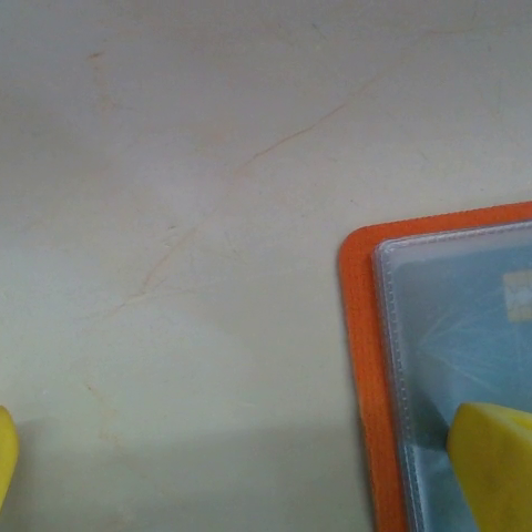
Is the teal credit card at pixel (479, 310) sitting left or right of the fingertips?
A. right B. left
A
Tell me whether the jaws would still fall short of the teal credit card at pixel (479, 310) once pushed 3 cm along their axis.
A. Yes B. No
B
